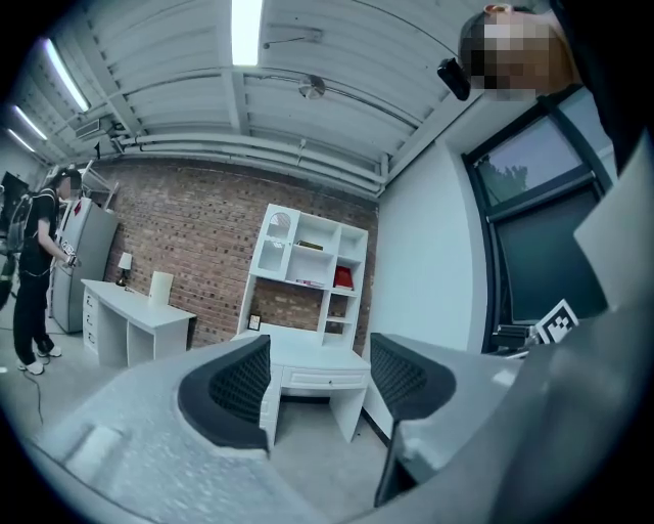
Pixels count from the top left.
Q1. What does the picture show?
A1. A fisheye view of a room with white desks and shelves against a brick wall, black chairs in front, a window on the right and two people with blurred faces.

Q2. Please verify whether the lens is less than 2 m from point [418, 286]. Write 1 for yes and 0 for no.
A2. 1

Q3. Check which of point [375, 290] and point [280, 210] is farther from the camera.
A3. Point [375, 290]

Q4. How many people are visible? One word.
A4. Two

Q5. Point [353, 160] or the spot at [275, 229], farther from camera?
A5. Point [353, 160]

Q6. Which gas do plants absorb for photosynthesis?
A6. Carbon dioxide

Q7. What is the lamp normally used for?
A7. Giving light

